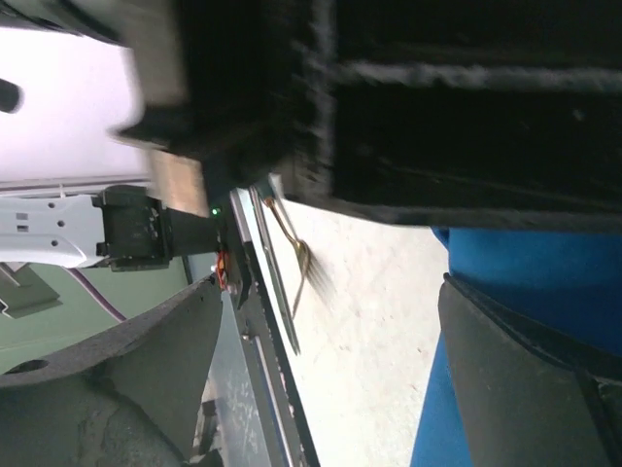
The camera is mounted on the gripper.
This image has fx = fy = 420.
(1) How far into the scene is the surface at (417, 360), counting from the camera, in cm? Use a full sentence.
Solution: Relative to the camera, the surface at (417, 360) sits at a depth of 18.1 centimetres.
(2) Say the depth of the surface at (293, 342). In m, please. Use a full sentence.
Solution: The surface at (293, 342) has a depth from the camera of 0.329 metres.
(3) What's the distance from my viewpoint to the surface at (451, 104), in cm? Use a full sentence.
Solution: From the lens, the surface at (451, 104) is about 6.6 centimetres away.
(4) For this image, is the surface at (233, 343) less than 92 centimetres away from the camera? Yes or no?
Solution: Yes
